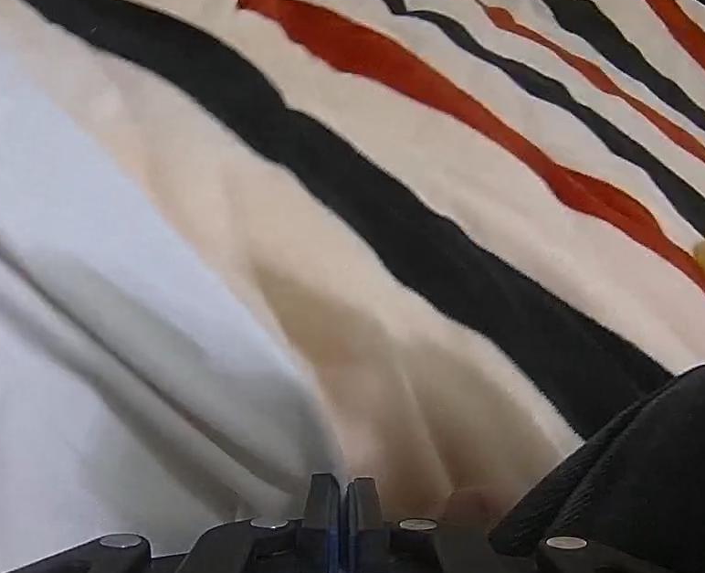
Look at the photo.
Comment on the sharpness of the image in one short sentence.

The image is somewhat soft, with little fine detail in the fabric.

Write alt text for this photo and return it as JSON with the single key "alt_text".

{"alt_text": "Gripper jaws in front of a cream fabric with black and red-orange stripes, beside a white cloth"}

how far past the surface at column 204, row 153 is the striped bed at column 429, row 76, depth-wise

I'd say 20.8 cm.

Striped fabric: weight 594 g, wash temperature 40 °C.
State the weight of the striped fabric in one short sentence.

The striped fabric weighs 594 g.

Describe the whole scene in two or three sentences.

A cream fabric with wavy black and red-orange stripes fills most of the view, with a plain white cloth lying along the left side. A dark piece of fabric or padding shows at the lower right. The black jaws of a gripper point into the scene from the bottom edge.

